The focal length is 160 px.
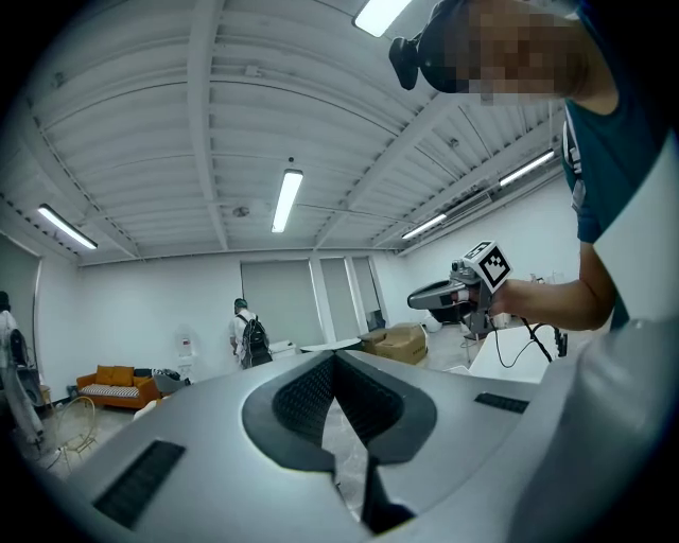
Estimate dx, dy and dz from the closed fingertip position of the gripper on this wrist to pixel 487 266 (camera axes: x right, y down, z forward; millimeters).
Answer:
(245, -60, 103)

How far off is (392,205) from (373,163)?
1309 mm

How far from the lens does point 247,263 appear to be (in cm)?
327.1

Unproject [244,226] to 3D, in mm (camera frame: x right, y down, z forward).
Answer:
(-1659, -798, 2599)

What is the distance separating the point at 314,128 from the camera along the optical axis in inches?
50.13

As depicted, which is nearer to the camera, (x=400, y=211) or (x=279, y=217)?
(x=279, y=217)

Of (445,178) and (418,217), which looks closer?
(445,178)

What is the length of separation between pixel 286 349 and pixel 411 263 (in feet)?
15.67

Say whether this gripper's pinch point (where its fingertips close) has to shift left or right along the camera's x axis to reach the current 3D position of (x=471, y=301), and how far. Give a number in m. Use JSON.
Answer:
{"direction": "right", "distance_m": 0.238}

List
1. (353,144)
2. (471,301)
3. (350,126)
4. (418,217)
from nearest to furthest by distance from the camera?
1. (471,301)
2. (350,126)
3. (353,144)
4. (418,217)

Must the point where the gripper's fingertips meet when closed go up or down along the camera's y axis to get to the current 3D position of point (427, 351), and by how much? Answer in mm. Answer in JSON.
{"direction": "down", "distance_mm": 1567}

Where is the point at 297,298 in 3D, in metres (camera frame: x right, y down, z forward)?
(-0.908, 0.638, 3.598)

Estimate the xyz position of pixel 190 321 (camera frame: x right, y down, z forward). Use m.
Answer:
(-2.733, 0.955, 2.302)

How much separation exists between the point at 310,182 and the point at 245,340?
2344 millimetres

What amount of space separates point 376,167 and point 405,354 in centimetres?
290.5

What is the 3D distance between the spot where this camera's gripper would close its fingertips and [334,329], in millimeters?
3885

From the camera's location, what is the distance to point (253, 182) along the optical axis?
5.726 ft

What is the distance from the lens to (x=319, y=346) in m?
3.22

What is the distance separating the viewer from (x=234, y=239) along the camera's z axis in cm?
292.3

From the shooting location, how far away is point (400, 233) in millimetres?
4508

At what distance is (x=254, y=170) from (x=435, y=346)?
4.45 m

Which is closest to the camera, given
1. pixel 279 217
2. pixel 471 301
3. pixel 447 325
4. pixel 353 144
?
pixel 471 301

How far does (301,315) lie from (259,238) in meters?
1.93

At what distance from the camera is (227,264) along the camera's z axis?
296.4 cm

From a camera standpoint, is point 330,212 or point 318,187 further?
point 330,212

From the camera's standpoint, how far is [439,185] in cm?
252.6

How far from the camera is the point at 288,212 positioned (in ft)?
6.55
